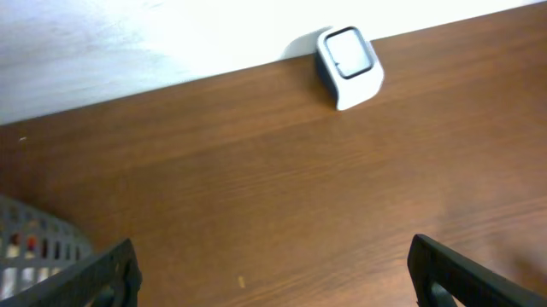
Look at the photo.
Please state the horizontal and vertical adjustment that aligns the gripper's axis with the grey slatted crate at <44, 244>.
left by 0.260 m; down by 0.157 m

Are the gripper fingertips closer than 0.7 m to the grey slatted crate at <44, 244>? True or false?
true

